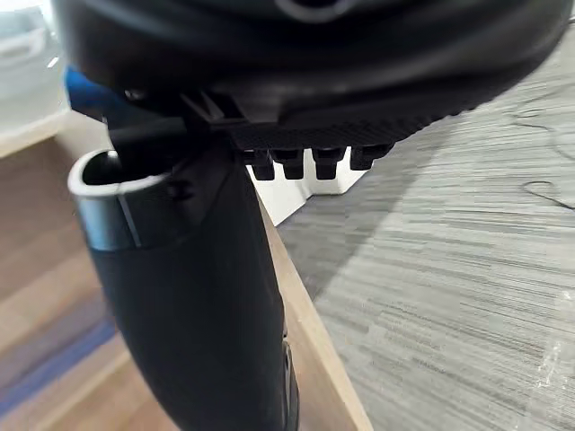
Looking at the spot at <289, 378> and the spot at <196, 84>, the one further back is the spot at <289, 378>.
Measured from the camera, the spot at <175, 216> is 46mm away.
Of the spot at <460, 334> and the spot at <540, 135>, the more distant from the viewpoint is the spot at <540, 135>.
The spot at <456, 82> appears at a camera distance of 48mm.
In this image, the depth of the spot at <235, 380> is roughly 60mm.
